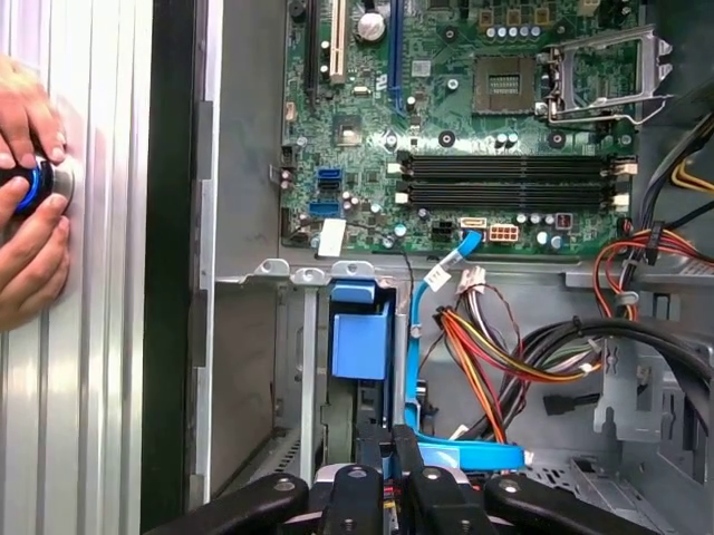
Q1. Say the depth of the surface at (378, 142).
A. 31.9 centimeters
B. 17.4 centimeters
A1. A.

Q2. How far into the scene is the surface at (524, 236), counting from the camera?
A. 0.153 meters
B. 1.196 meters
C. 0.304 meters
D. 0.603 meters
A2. C.

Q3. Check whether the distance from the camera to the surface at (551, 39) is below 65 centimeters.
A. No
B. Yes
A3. B.

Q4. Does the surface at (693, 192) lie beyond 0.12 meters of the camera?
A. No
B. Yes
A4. B.

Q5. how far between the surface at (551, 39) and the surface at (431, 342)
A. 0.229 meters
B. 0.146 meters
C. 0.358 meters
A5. A.

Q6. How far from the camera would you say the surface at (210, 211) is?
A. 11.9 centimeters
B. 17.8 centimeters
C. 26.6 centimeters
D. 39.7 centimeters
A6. B.

